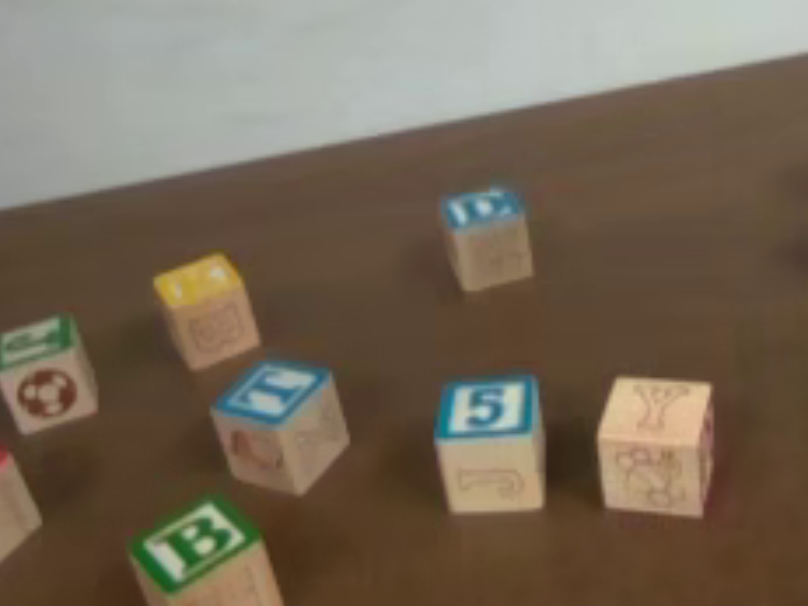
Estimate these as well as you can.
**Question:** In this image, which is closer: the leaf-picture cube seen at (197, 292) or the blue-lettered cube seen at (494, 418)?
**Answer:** the blue-lettered cube

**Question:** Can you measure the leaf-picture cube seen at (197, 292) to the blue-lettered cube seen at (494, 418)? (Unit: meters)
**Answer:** about 0.154 m

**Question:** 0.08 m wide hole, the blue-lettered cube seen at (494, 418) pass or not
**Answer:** yep

